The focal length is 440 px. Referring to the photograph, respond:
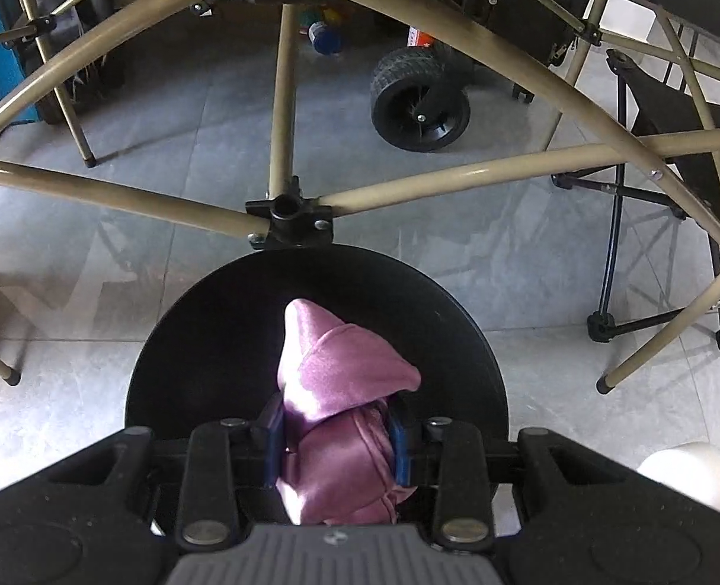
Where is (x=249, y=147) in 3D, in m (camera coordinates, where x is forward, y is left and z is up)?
(0.739, 0.193, 0.258)

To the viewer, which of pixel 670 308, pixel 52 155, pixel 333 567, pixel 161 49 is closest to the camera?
pixel 333 567

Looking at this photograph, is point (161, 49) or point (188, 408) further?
point (161, 49)

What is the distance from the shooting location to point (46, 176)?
19.3 cm

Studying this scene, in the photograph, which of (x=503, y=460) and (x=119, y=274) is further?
(x=119, y=274)

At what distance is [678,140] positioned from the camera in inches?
8.01

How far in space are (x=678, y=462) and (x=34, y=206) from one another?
3.012 feet

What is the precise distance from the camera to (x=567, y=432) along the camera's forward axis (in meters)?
0.517

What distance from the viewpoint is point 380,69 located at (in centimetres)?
68.8

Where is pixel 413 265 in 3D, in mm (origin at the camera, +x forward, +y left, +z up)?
(633, -77, 39)

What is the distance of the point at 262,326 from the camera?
319mm

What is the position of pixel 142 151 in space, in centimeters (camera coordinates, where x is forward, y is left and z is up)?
(71.9, 39.9, 26.2)

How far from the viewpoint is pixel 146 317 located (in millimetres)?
552

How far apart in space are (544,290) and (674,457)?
48.7 centimetres

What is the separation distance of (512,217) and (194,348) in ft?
1.909

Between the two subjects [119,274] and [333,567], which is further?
[119,274]

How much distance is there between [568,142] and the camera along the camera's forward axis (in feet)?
2.743

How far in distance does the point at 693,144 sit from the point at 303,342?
254 millimetres

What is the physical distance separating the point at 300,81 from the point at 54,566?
0.959m

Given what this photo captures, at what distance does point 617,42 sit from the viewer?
0.464 meters

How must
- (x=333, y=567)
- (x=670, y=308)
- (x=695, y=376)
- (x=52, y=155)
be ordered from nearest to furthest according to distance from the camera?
(x=333, y=567) < (x=695, y=376) < (x=670, y=308) < (x=52, y=155)

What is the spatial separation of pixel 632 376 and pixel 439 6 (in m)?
0.617

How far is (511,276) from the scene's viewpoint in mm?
639
